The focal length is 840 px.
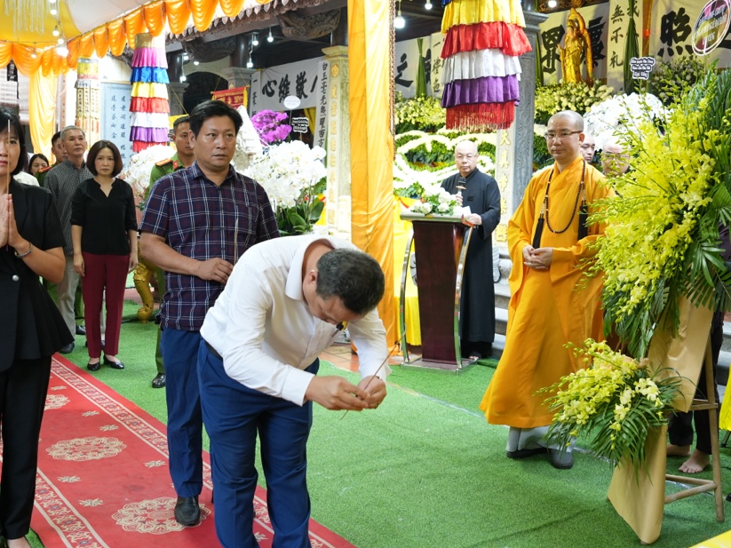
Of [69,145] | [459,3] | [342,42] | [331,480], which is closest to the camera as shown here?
[331,480]

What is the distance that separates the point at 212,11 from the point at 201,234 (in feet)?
13.8

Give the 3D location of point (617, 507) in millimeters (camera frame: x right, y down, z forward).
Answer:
(902, 836, 3038)

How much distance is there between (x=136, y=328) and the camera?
6560mm

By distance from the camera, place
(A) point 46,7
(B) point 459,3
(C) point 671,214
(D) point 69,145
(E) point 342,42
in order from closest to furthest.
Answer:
(C) point 671,214 → (B) point 459,3 → (D) point 69,145 → (A) point 46,7 → (E) point 342,42

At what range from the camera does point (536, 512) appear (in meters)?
3.08

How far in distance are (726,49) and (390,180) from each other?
398 cm

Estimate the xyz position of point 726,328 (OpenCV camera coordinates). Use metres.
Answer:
(2.18, 0.33, 5.12)

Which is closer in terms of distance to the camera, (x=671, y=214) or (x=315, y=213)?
(x=671, y=214)

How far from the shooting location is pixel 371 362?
7.05 ft

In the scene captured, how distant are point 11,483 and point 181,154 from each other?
218cm

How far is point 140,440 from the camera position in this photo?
3.86m

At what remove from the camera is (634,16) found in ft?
27.6

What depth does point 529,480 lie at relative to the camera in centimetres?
340

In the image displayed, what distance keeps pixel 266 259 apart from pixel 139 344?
426cm

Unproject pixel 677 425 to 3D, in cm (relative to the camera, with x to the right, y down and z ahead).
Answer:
(138, 67, 375)

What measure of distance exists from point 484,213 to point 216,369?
3611mm

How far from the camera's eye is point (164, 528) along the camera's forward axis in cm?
289

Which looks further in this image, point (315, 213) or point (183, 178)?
point (315, 213)

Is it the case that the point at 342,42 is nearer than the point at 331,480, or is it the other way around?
the point at 331,480

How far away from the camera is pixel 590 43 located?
8.83 meters

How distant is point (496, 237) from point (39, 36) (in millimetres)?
6067

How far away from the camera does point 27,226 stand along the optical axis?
2.46 meters
